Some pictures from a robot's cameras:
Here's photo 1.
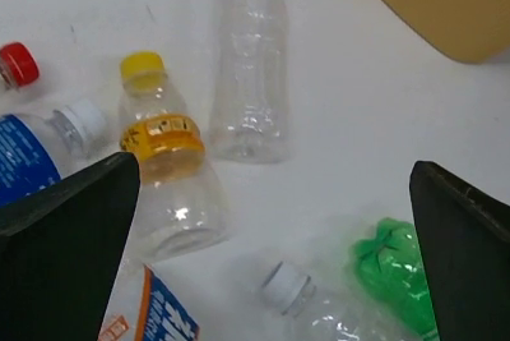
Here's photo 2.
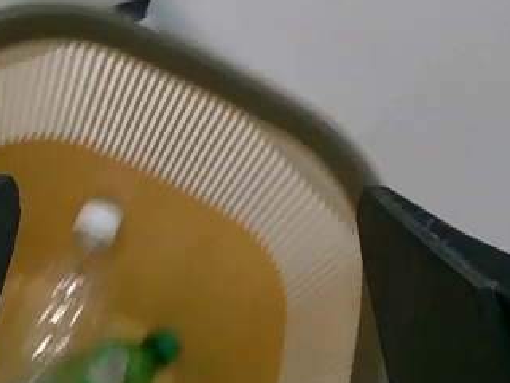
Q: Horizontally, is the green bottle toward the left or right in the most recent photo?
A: Left
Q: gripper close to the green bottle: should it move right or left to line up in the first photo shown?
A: Right
